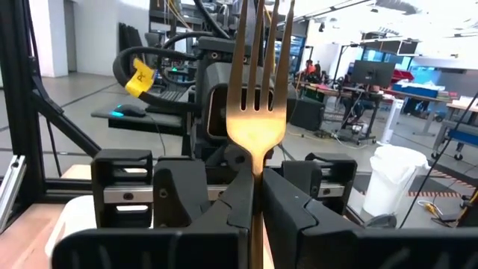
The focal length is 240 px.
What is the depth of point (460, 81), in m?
4.385
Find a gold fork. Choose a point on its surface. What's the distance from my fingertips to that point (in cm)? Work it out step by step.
Where the fingertips would meet: at (260, 177), depth ≈ 10.9 cm
Gold fork: at (256, 126), depth ≈ 11.1 cm
Forward = object depth - fingertip depth = 11.1 - 10.9 = 0.2 cm
Right of the fingertips ≈ -0.2 cm
Down from the fingertips ≈ -2.3 cm
Straight-line distance = √(forward² + right² + down²) = √(0.2² + (-0.2)² + (-2.3)²) = 2.3 cm
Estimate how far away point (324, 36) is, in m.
4.995
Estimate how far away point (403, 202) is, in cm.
244.0
